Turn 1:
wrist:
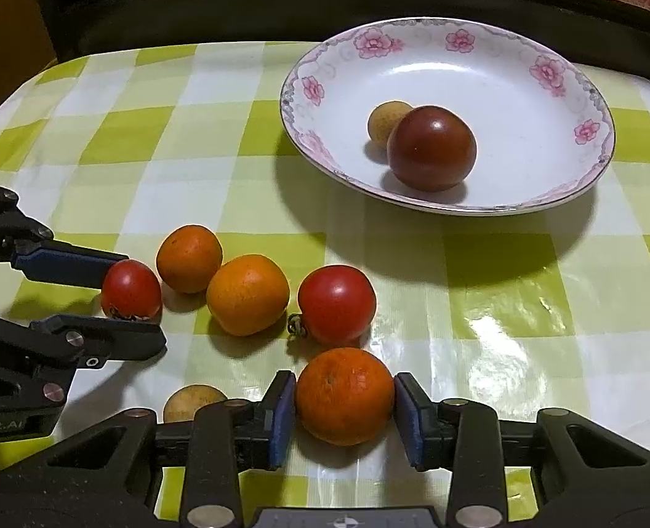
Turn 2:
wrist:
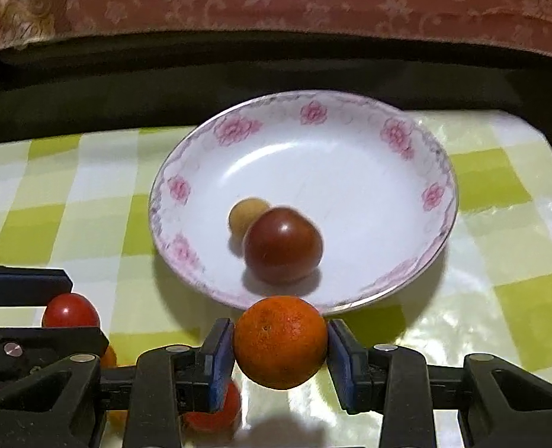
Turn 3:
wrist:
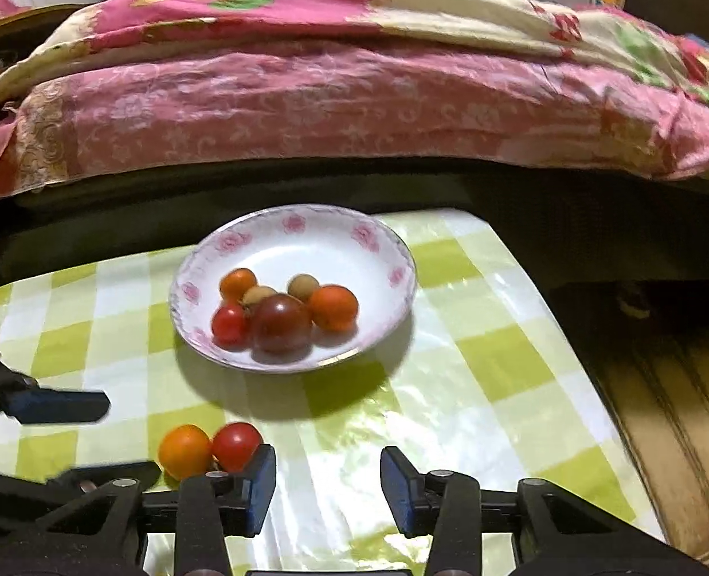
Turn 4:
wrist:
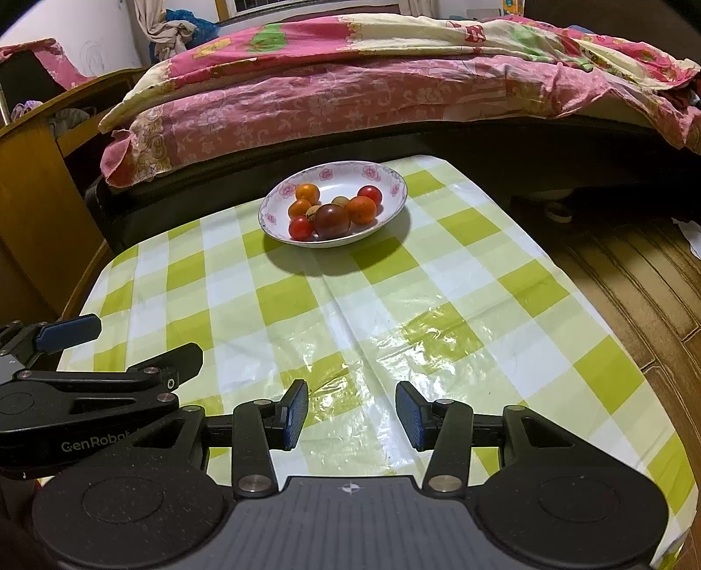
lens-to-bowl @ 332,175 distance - 16.8 inches.
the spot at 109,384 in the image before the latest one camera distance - 10.5 inches.
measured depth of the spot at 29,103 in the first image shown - 12.3 inches.
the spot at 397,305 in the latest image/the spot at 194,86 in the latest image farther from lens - The spot at 194,86 in the latest image.
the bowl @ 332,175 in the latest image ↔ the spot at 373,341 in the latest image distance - 10.6 inches.
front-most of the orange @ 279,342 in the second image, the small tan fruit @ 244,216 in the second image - The orange.
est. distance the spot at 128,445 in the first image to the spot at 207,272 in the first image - 4.7 inches.
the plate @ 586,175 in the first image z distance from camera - 7.2 inches.
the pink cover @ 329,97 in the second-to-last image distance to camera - 13.7 inches.
